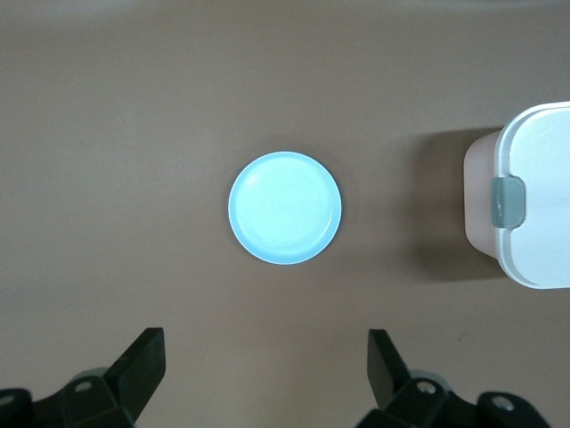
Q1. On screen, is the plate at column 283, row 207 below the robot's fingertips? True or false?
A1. False

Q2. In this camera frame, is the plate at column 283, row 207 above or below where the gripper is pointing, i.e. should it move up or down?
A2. up

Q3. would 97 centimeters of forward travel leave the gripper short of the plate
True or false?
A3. False

